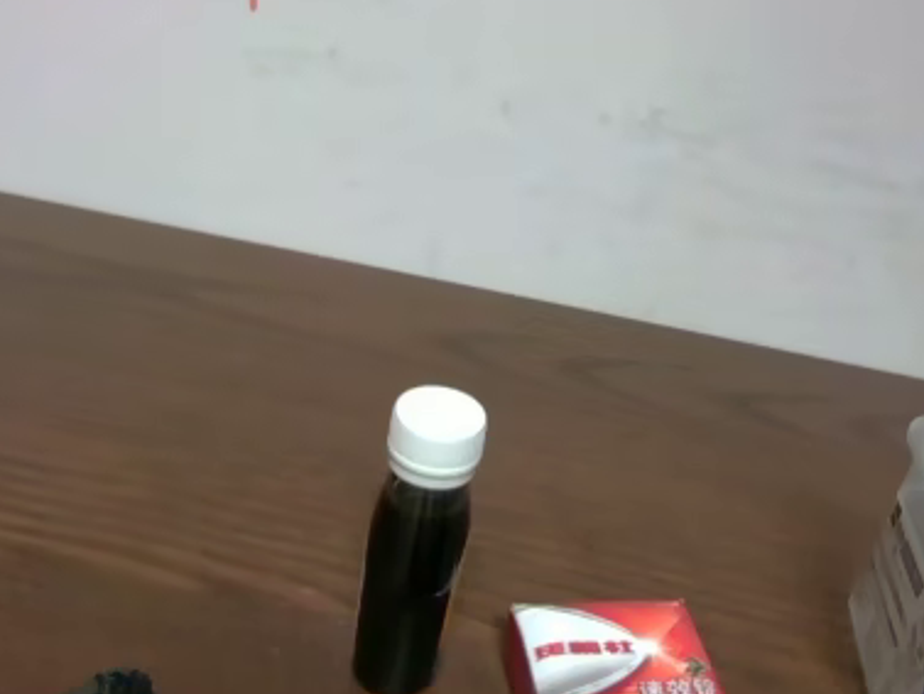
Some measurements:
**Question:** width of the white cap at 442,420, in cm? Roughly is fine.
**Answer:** Roughly 3 cm.

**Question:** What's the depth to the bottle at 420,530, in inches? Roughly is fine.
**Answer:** Roughly 10 in.

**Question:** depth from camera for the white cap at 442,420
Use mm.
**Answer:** The depth is 239 mm.

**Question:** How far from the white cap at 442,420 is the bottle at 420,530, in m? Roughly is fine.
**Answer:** ~0.04 m

